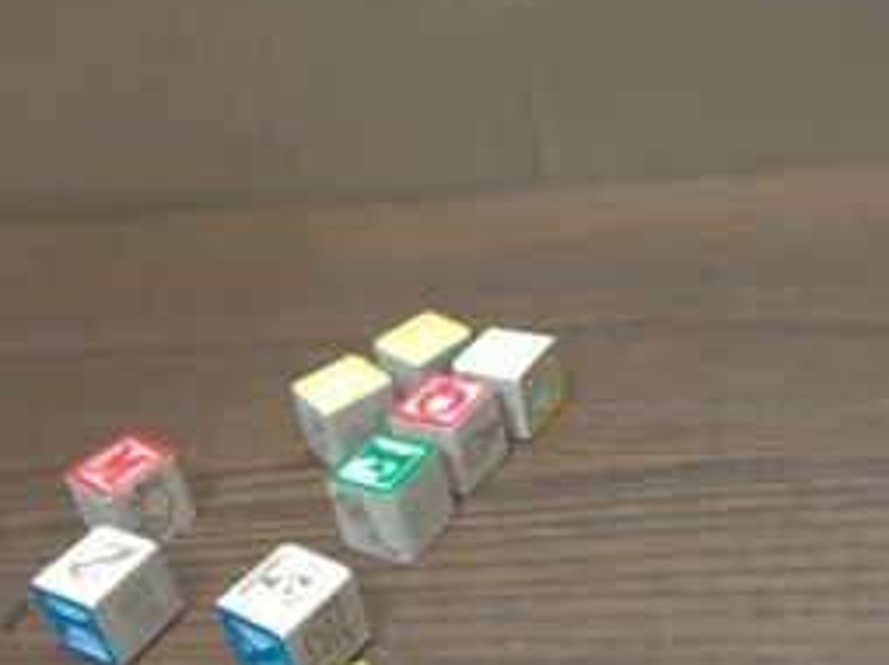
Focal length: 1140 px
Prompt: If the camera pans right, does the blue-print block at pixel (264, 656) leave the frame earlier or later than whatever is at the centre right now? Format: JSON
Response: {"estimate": "earlier"}

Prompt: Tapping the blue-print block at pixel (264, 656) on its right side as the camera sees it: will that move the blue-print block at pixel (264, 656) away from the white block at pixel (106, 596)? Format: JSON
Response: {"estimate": "no"}

